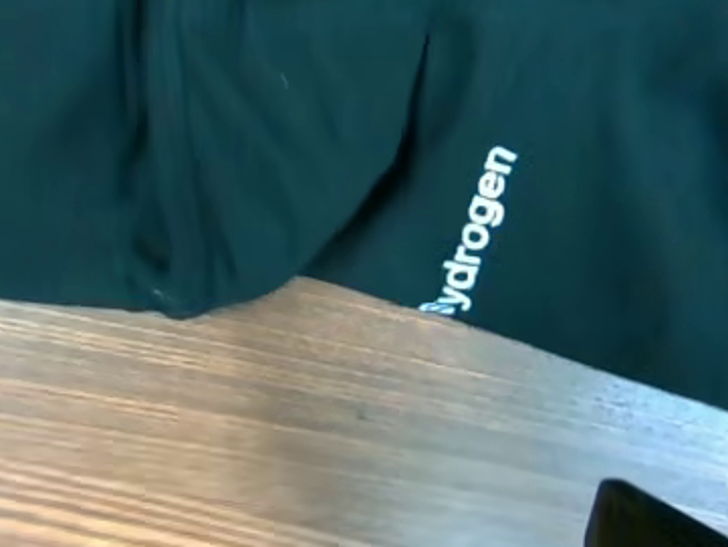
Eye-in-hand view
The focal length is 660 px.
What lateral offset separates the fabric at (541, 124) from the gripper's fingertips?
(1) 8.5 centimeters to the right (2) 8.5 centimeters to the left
1
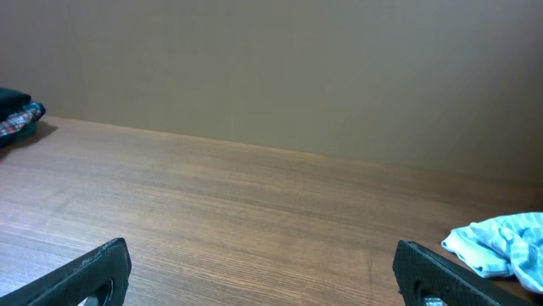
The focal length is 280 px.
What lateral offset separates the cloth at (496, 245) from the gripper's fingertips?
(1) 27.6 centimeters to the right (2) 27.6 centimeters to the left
1
